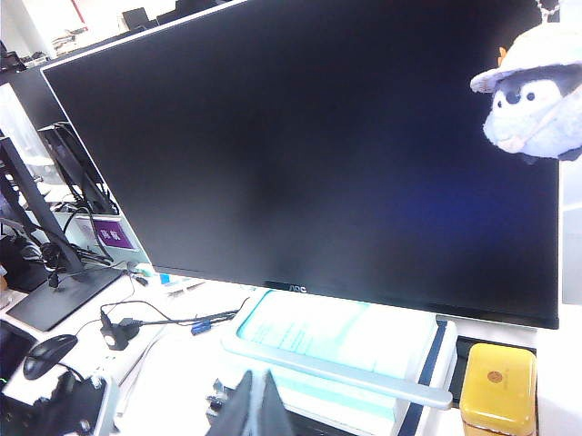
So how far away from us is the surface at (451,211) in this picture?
0.338 m

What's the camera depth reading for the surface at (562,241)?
0.314 m

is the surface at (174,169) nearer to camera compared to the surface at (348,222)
no

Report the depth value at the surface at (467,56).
0.268 m

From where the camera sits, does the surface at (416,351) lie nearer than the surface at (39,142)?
yes

